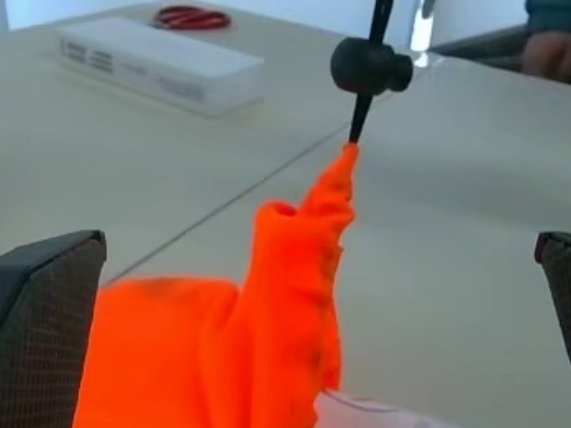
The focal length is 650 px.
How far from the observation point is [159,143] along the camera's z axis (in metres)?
0.469

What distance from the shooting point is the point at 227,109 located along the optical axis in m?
0.540

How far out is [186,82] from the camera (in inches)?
20.73

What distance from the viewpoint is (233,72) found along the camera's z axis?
531mm

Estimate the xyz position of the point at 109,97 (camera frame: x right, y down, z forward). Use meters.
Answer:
(-0.150, -0.099, 0.544)

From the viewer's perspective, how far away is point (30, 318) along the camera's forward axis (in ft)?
0.238

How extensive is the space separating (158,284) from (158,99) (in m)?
0.319

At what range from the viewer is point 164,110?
526 mm

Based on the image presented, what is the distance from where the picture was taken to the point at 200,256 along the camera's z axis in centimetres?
34.8

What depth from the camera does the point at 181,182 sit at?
418 mm

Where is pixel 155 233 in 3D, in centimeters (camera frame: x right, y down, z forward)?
(-7.3, 1.1, 36.3)

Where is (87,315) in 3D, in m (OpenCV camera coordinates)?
(-0.029, 0.015, 0.093)

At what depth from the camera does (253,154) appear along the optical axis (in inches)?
18.45
